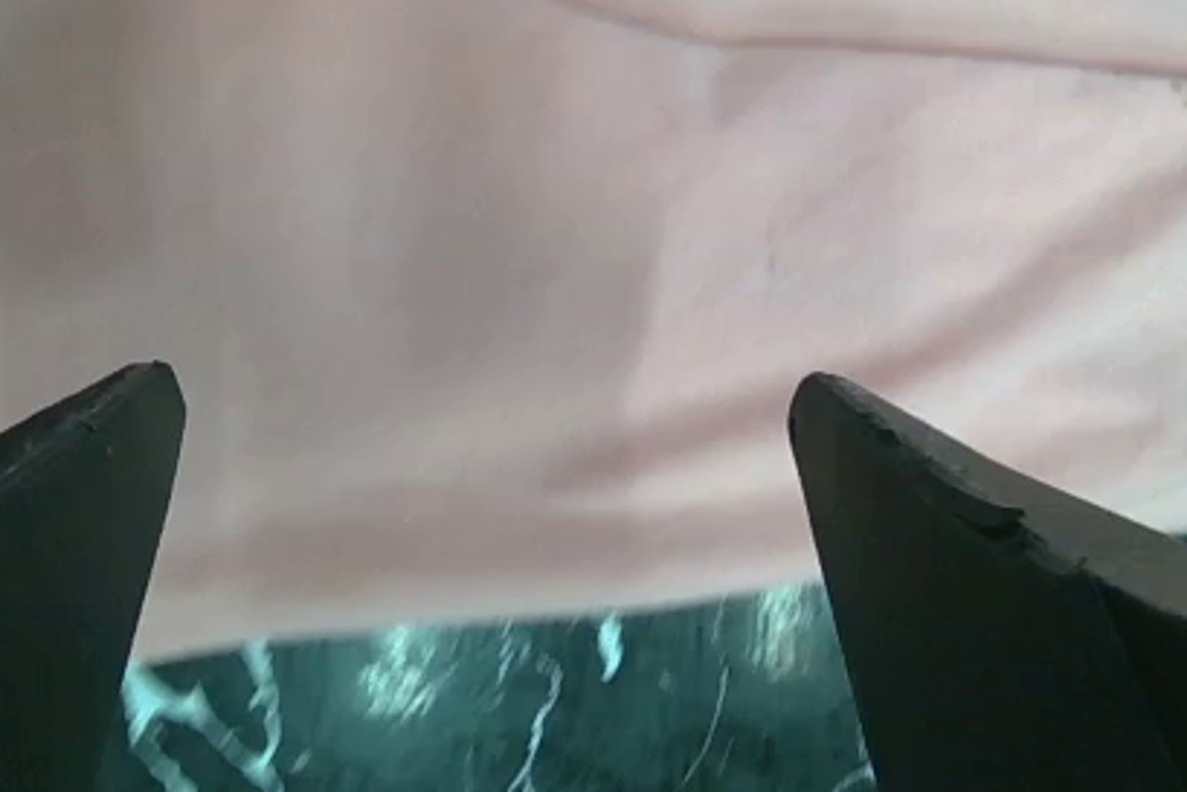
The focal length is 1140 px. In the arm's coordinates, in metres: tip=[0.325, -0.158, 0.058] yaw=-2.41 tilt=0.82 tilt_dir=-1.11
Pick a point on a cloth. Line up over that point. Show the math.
Cloth: pixel (506, 15)
Spot straight below the gripper: (413, 356)
Error right in the image ≈ 0.015 m
Error up in the image ≈ 0.057 m
Image right, in the arm's axes = (cos(yaw), sin(yaw)) = (cos(-2.41), sin(-2.41)) = (-0.744, -0.668)
Image up, in the arm's axes = (-sin(yaw), cos(yaw)) = (0.668, -0.744)
Move = error right · image right + error up · image up = 0.015 · (-0.744, -0.668) + 0.057 · (0.668, -0.744) = (0.027, -0.052) m
Goal = tip + move = (0.325, -0.158) + (0.027, -0.052) = (0.352, -0.210) m
Distance to move = √(0.027² + (-0.052)²) = 0.059 m
Lined up before moving (within 0.02 m)? 0.059 ≥ 0.02, so no
